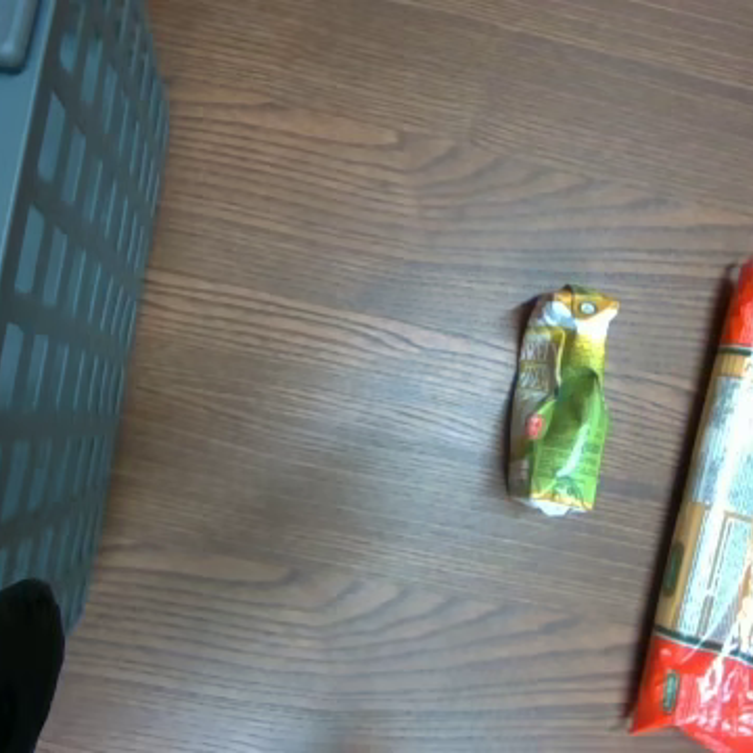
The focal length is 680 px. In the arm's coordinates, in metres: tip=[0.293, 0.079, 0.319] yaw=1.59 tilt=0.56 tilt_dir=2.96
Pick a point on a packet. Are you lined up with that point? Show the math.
Packet: at (559, 411)
Where the gripper would land: (338, 483)
Gap right in the picture ≈ 0.125 m
Gap up in the picture ≈ 0.044 m
Picture right, in the arm's axes = (cos(yaw), sin(yaw)) = (cos(1.59), sin(1.59)) = (-0.019, 1.000)
Picture up, in the arm's axes = (-sin(yaw), cos(yaw)) = (-1.000, -0.019)
Move = gap right · picture right + gap up · picture up = 0.125 · (-0.019, 1.000) + 0.044 · (-1.000, -0.019) = (-0.046, 0.124) m
Target = tip + move = (0.293, 0.079) + (-0.046, 0.124) = (0.247, 0.203) m
Distance to move = √((-0.046)² + 0.124²) = 0.132 m
Lined up (within 0.02 m)? 0.132 ≥ 0.02, so no
